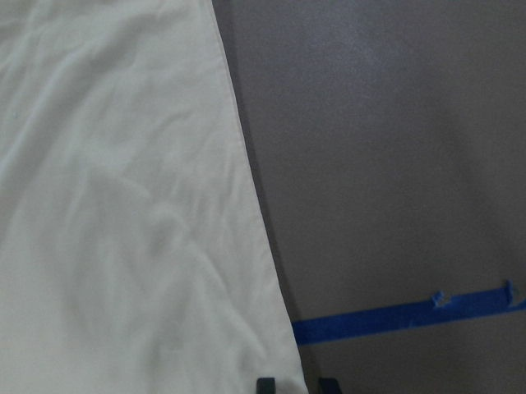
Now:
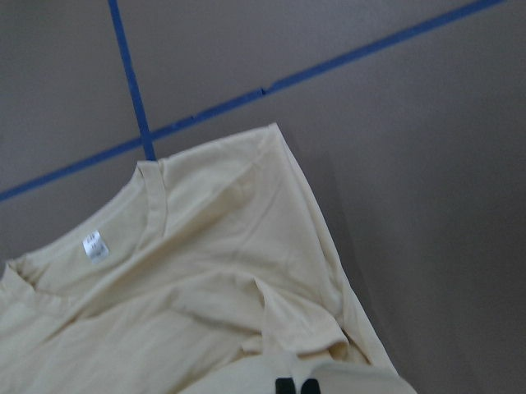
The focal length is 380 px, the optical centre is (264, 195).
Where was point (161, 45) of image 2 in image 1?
out of view
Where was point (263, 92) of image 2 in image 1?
out of view
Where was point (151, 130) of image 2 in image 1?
out of view
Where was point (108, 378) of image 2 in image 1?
out of view
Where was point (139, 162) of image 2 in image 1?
out of view
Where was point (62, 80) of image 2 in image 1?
out of view
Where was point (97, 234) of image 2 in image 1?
out of view
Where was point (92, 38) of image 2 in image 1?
out of view
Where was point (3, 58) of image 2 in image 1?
out of view
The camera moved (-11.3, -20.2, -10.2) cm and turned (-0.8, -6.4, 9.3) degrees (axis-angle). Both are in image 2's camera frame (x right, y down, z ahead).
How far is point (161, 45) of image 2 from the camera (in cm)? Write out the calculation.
Same point in image 1: out of view, so can't triangulate
Depth by eye ≈ 40.3 cm
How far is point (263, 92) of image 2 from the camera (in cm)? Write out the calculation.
Same point in image 1: out of view, so can't triangulate
Depth by eye ≈ 36.6 cm
